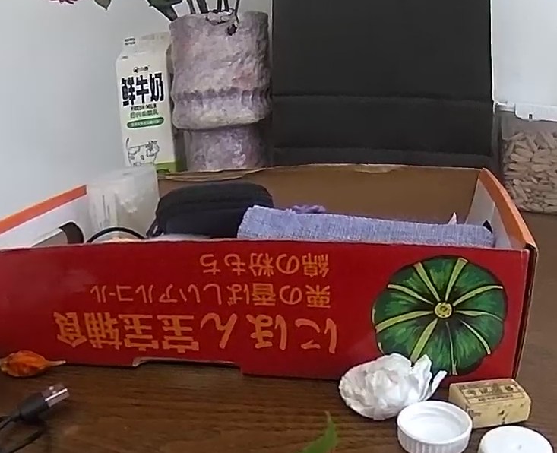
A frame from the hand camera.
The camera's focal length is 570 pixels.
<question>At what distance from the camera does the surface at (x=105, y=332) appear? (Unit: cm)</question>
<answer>28.6 centimetres</answer>
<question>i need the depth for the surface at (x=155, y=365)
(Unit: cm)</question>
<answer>29.3 centimetres</answer>
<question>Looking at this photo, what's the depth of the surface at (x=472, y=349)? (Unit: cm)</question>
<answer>24.0 centimetres</answer>
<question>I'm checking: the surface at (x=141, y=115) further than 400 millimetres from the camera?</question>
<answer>yes</answer>
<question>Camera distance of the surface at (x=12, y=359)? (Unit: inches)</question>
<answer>11.6 inches</answer>
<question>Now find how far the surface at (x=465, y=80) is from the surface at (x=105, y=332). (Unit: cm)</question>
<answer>48.0 centimetres</answer>
